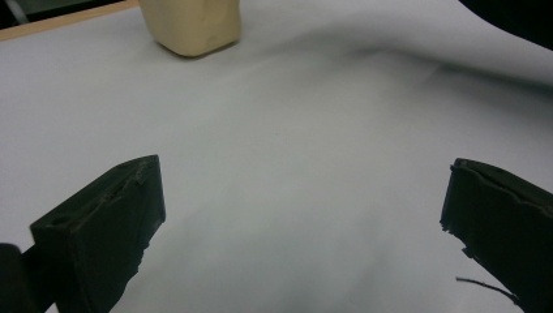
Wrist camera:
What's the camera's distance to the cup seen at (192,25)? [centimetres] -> 26.2cm.
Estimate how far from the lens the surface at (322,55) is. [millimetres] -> 304mm.
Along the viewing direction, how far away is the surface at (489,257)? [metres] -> 0.072m.
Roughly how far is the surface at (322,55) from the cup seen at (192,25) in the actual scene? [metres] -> 0.136m.
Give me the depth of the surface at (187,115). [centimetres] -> 22.8cm.
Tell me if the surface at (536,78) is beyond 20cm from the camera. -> Yes.
